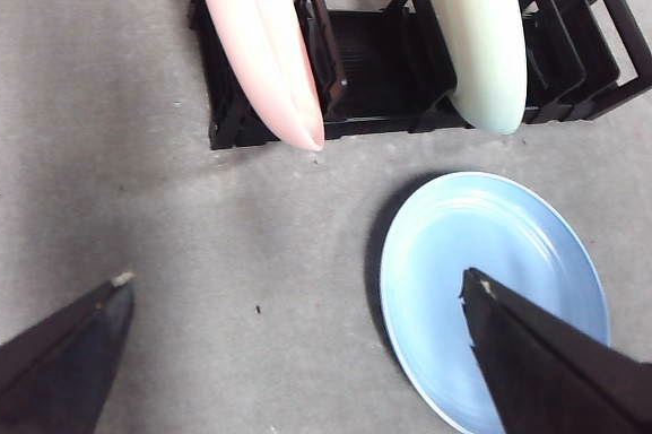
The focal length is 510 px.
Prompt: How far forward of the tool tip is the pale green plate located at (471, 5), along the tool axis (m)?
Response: 0.216 m from the fingertips.

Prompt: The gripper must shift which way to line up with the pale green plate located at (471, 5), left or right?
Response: Pretty sure it's right.

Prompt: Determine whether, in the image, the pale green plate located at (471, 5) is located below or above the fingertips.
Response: In the image, the pale green plate located at (471, 5) is above the fingertips.

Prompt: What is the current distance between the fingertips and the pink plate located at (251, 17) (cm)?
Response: Roughly 15.9 cm.

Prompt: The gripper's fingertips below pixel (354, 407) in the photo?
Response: No.

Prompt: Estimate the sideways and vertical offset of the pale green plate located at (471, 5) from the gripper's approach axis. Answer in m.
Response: Go 0.102 m right and 0.052 m up.

